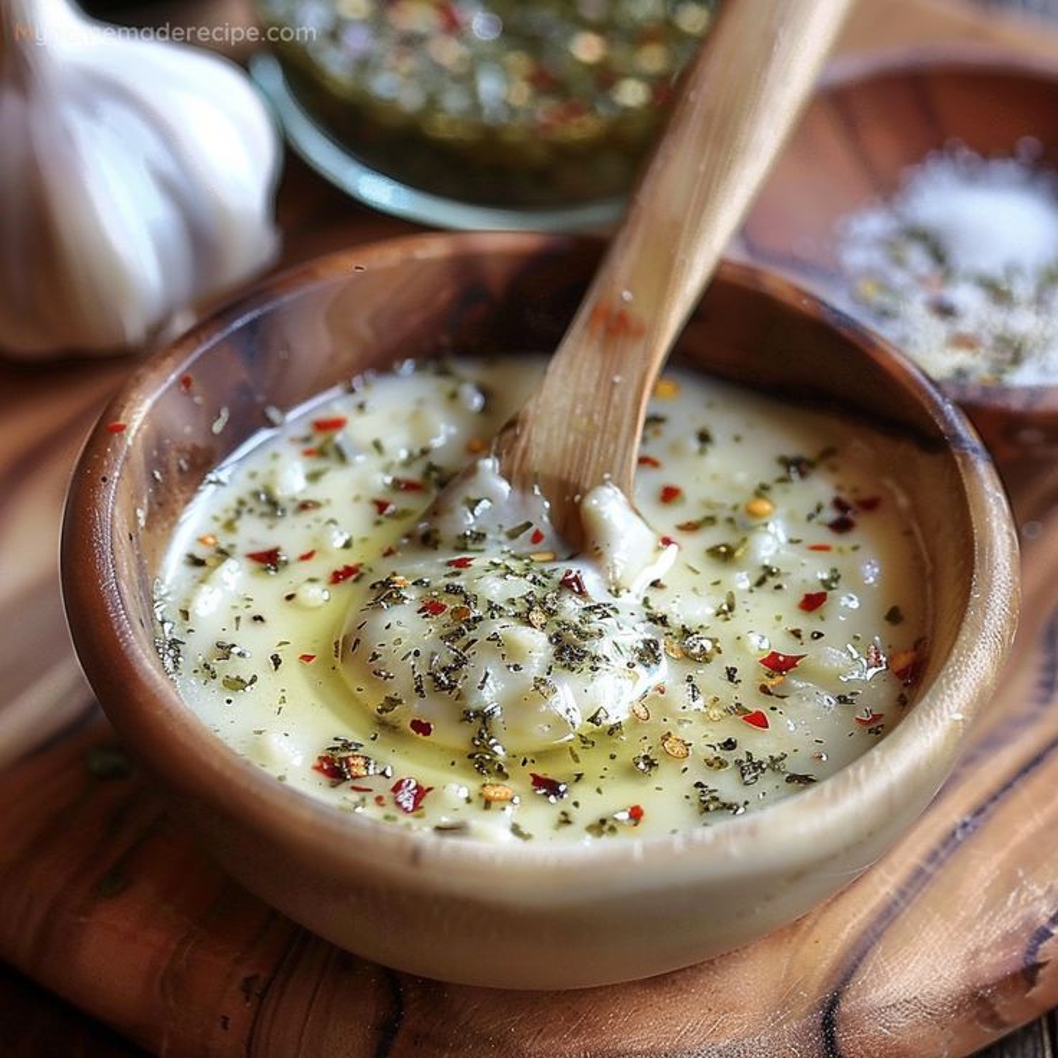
> I'm checking: the white creamy sauce at pixel (538, 628) further than 5 inches from the camera?
yes
> At what distance from the camera does the spot at (463, 328) appear? Measure in inches. Number only.
13.8
> Of the spot at (1051, 327) and the spot at (406, 883), which is a longer way from the camera?
spot at (1051, 327)
> Depth estimate for the spot at (1009, 291), please. Measure in inches. Number only.
16.0
> Estimate the true distance between the spot at (1009, 291) and the white creamy sauce at pixel (538, 628). Measure in inches. Number only.
5.8
